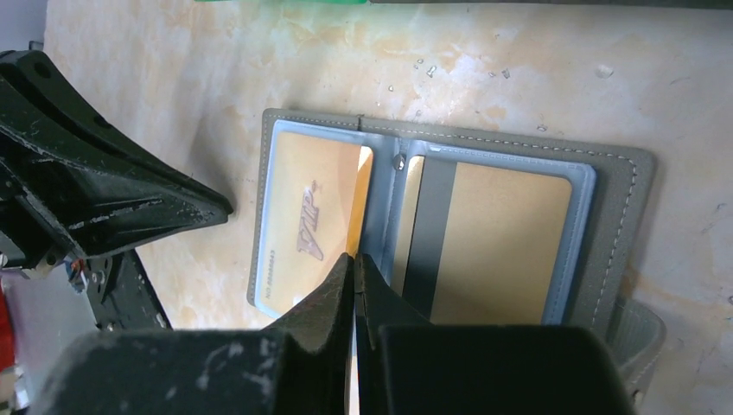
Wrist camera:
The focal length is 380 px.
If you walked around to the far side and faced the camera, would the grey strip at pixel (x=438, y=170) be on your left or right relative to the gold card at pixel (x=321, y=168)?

left

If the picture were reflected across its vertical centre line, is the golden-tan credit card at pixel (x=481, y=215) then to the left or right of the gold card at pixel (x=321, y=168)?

left

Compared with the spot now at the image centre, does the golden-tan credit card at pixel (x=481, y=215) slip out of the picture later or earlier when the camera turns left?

earlier

